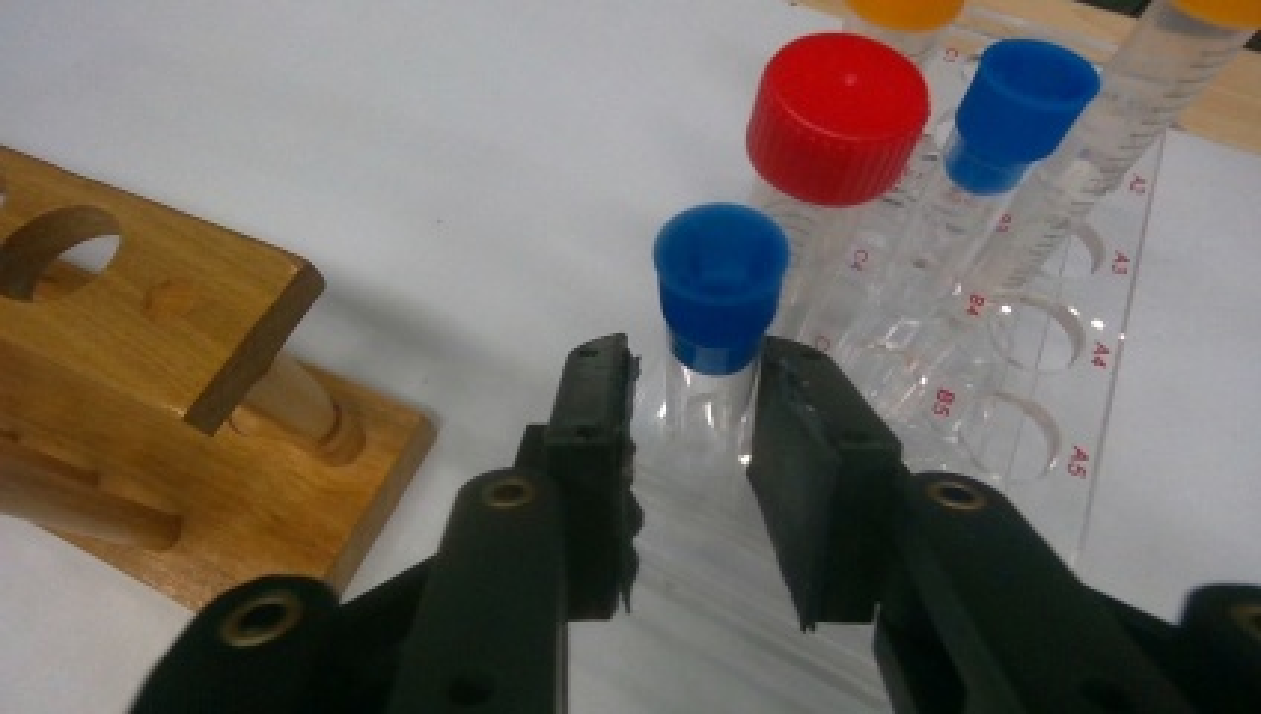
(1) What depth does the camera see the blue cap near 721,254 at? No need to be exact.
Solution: 69 mm
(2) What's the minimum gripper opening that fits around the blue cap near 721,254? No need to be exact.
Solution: 12 mm
